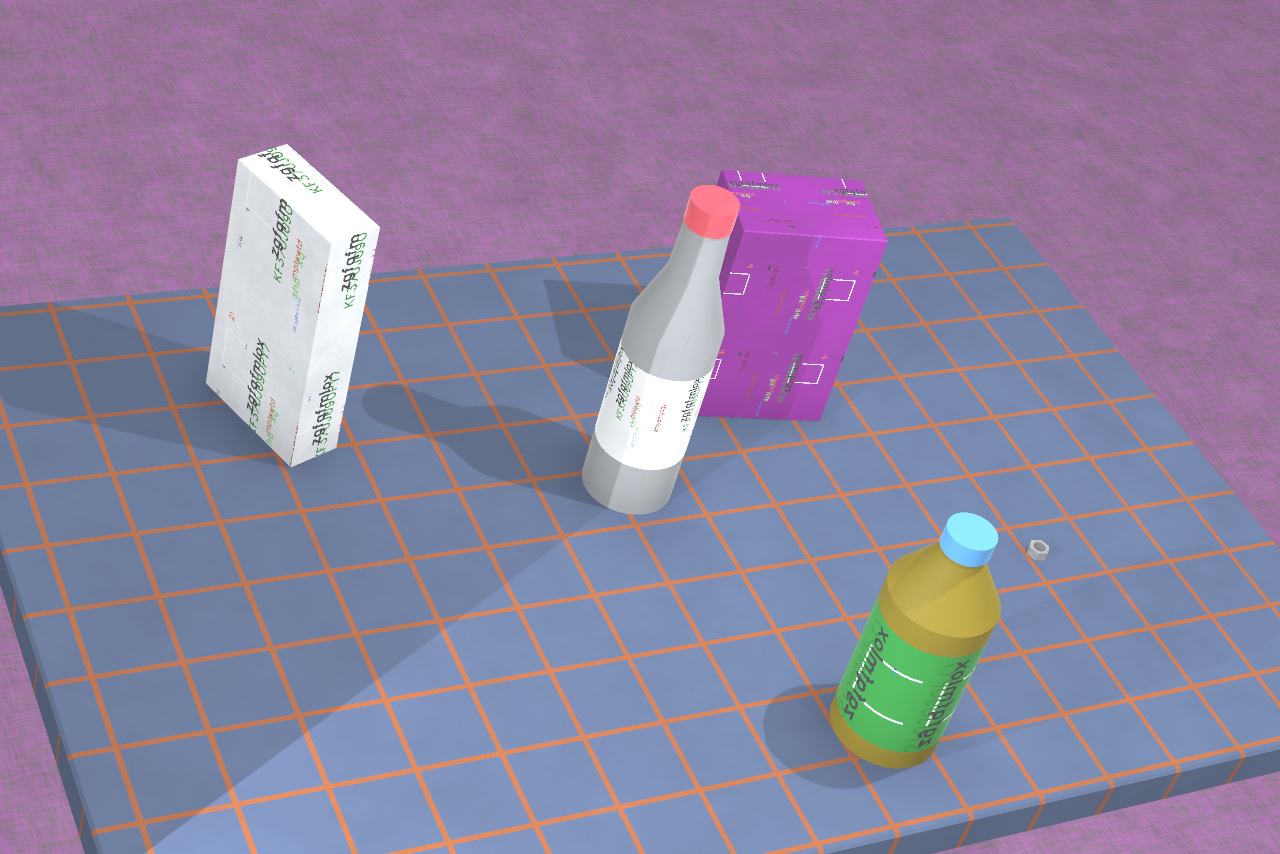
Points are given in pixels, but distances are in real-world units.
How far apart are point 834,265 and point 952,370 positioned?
21.3 cm

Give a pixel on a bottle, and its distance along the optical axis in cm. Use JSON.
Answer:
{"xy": [663, 365], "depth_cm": 138.7}

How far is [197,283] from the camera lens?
2.500m

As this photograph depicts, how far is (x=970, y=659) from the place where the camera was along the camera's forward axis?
130.4 centimetres

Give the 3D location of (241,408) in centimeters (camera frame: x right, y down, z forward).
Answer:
(-25.2, -1.2, 144.5)

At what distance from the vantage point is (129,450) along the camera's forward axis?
1.406m

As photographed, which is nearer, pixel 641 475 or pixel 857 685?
pixel 857 685

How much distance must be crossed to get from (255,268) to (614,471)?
259 mm

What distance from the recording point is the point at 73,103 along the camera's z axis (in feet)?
8.825

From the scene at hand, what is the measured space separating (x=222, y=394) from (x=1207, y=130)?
214.6cm

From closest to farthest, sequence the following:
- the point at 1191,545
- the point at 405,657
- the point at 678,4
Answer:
1. the point at 405,657
2. the point at 1191,545
3. the point at 678,4

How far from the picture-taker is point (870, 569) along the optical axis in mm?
1483

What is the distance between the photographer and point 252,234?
1.368 metres

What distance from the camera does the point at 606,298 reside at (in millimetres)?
1631

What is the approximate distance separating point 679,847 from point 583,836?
2.16 inches

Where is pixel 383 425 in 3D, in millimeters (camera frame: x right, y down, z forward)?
(-166, -1, 1477)

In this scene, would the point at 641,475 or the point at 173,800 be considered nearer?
the point at 173,800

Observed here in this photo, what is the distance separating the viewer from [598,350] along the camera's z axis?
1585mm
